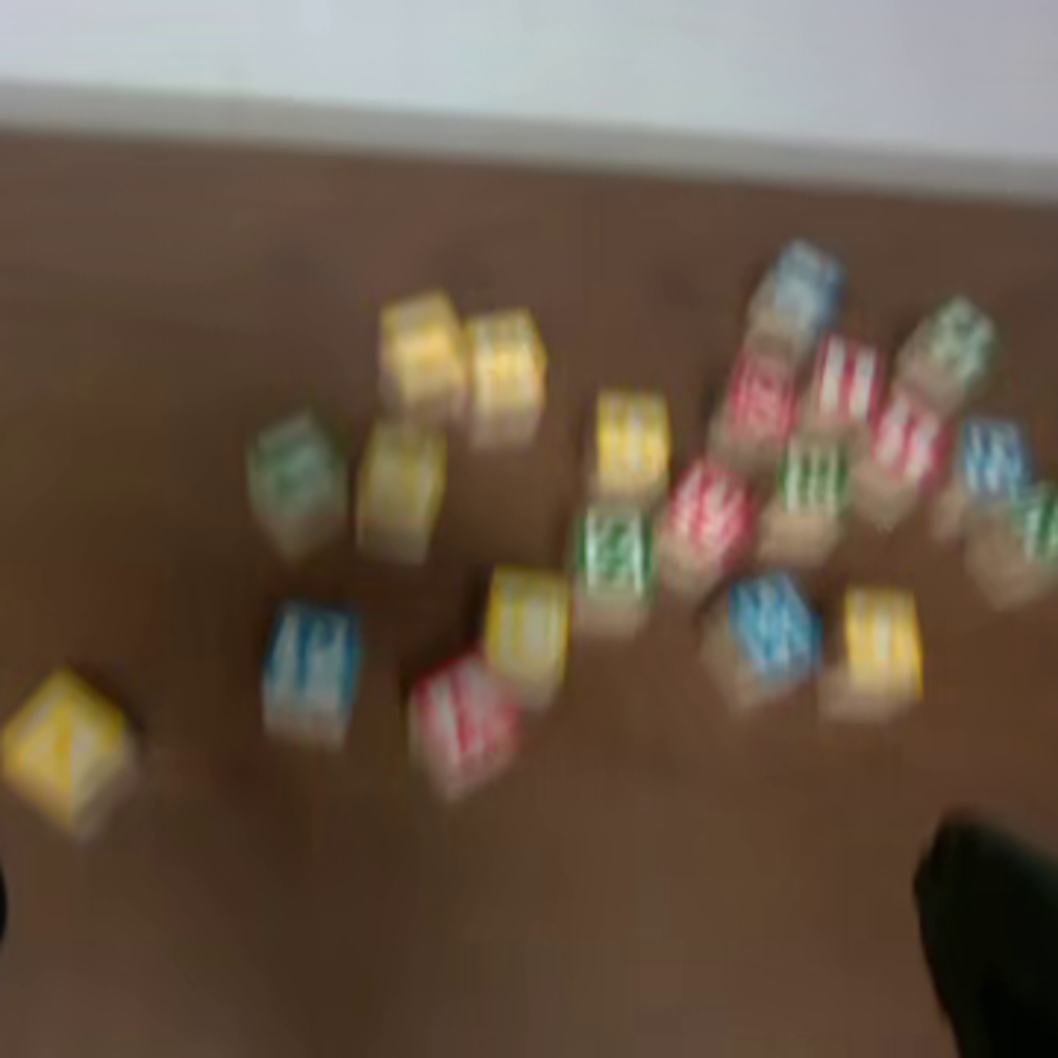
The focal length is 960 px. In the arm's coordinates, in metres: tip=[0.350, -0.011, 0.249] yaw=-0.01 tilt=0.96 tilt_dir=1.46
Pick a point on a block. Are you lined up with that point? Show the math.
Block: at (66, 745)
Going straight down, the gripper lands at: (334, 992)
Error right in the image ~ -0.094 m
Error up in the image ~ 0.070 m
Image right, in the arm's axes = (cos(yaw), sin(yaw)) = (cos(-0.01), sin(-0.01)) = (1.000, -0.010)
Image up, in the arm's axes = (-sin(yaw), cos(yaw)) = (0.010, 1.000)
Move = error right * image right + error up * image up = -0.094 * (1.000, -0.010) + 0.070 * (0.010, 1.000) = (-0.093, 0.071) m
Goal = tip + move = (0.350, -0.011) + (-0.093, 0.071) = (0.257, 0.060) m
Distance to move = sqrt((-0.093)**2 + 0.071**2) = 0.117 m
Lined up (within 0.02 m)? 0.117 >= 0.02, so no
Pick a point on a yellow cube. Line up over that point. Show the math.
Yellow cube: at (424, 342)
Going straight down, the gripper lands at: (334, 992)
Error right in the image ~ 0.021 m
Error up in the image ~ 0.249 m
Image right, in the arm's axes = (cos(yaw), sin(yaw)) = (cos(-0.01), sin(-0.01)) = (1.000, -0.010)
Image up, in the arm's axes = (-sin(yaw), cos(yaw)) = (0.010, 1.000)
Move = error right * image right + error up * image up = 0.021 * (1.000, -0.010) + 0.249 * (0.010, 1.000) = (0.023, 0.249) m
Goal = tip + move = (0.350, -0.011) + (0.023, 0.249) = (0.373, 0.238) m
Distance to move = sqrt(0.023**2 + 0.249**2) = 0.250 m
Already lined up (within 0.02 m)? 0.250 >= 0.02, so no
